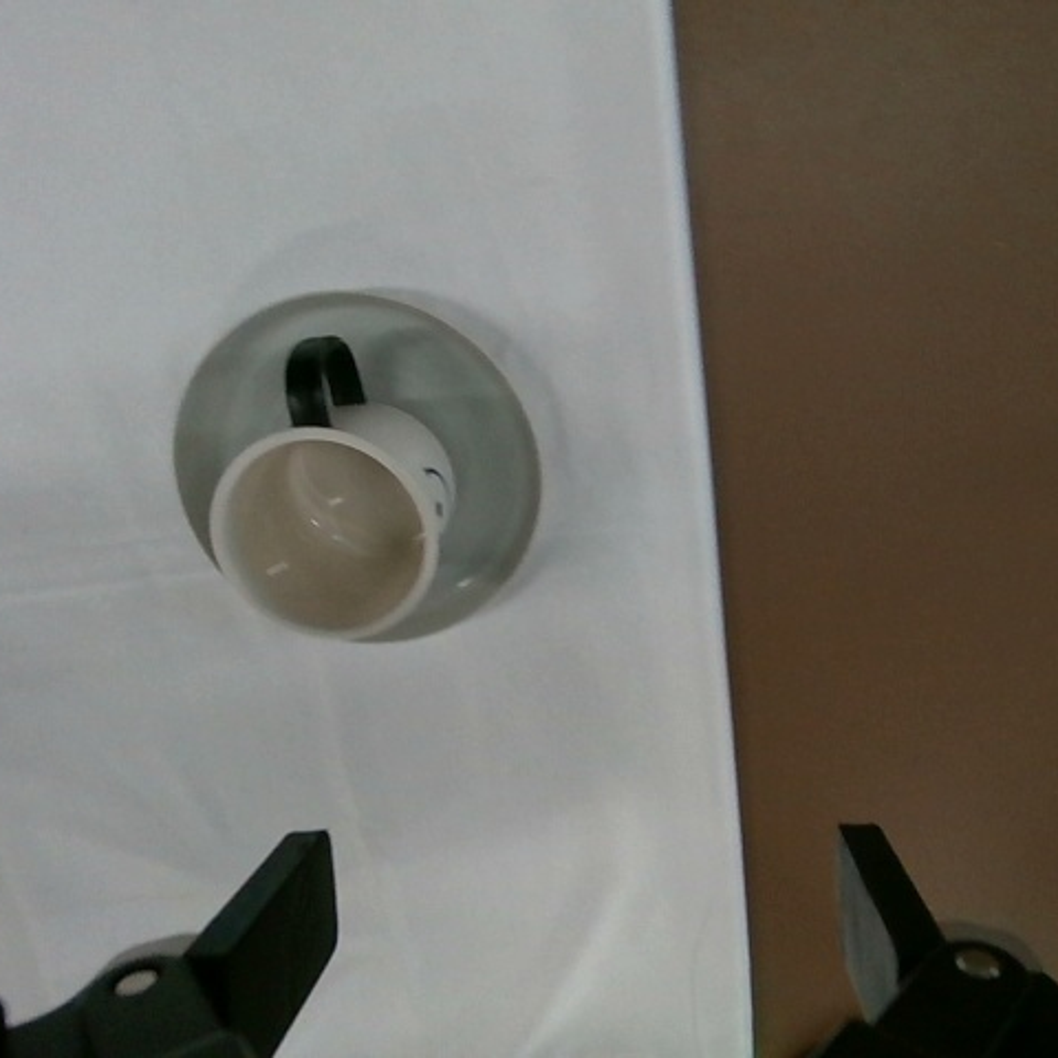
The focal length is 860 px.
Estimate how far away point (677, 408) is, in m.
0.440
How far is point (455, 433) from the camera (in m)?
0.439
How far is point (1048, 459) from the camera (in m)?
0.455
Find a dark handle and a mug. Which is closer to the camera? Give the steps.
Dark handle: pixel (320, 362), depth ~ 35.6 cm
Mug: pixel (331, 512), depth ~ 45.2 cm
Depths: 35.6 < 45.2
Closer to the camera: dark handle
